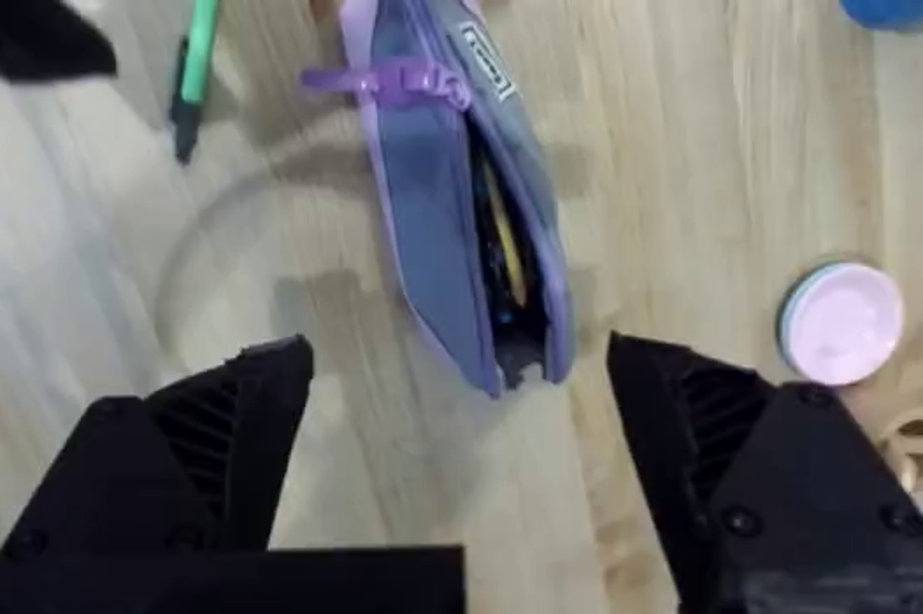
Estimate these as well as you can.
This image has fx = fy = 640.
1. How far should the jaws open to grab the pink round lid (millimetres)?
85 mm
2. Checking: how far is the pink round lid from my camera right now (millimetres)?
420 mm
